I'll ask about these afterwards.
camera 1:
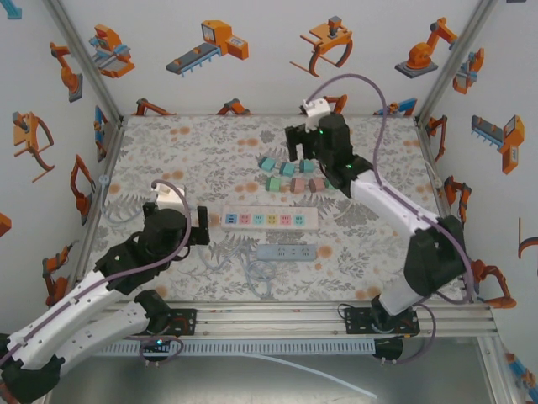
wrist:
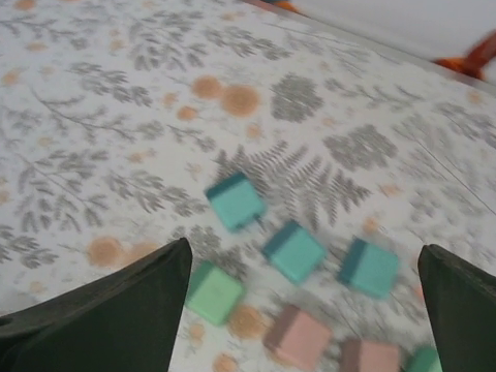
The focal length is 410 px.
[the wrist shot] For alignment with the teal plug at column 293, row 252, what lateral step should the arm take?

I'd say 0.012 meters to the left.

